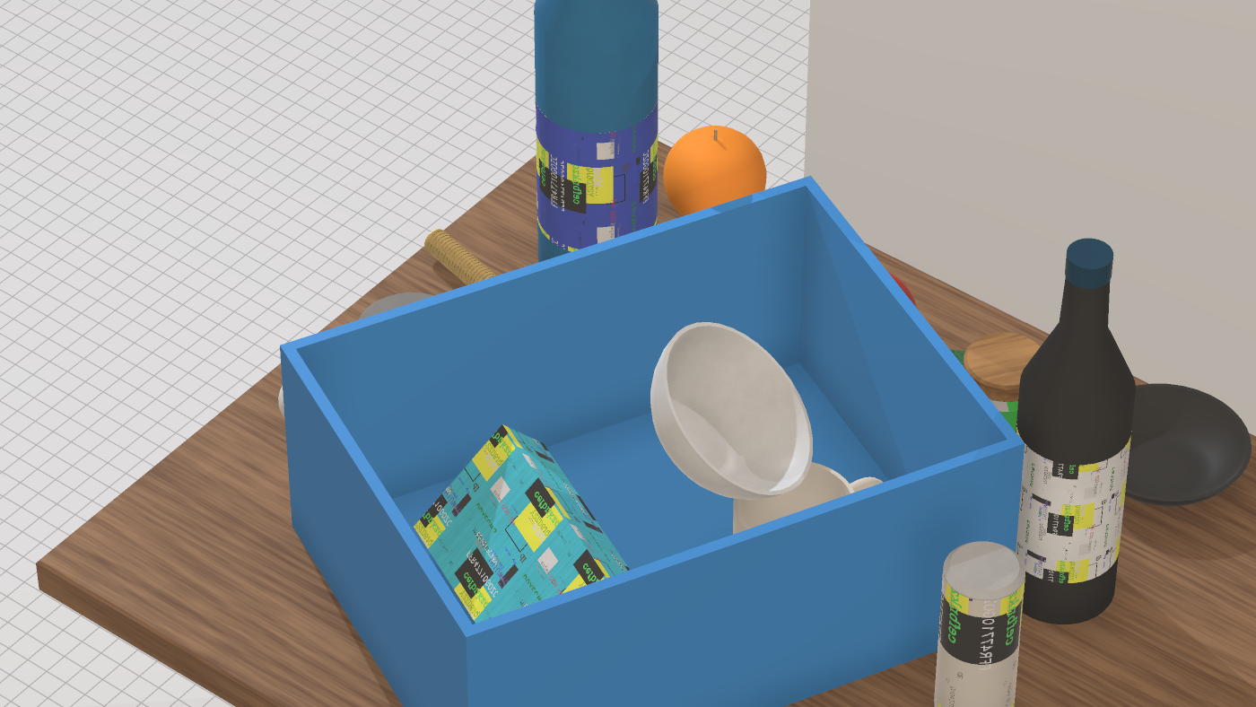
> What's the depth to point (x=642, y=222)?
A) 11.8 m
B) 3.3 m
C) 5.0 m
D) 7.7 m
B) 3.3 m
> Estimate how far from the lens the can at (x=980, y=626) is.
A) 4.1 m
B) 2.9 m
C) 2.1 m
B) 2.9 m
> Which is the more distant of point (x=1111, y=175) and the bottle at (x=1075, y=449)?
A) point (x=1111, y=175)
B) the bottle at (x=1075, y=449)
A) point (x=1111, y=175)
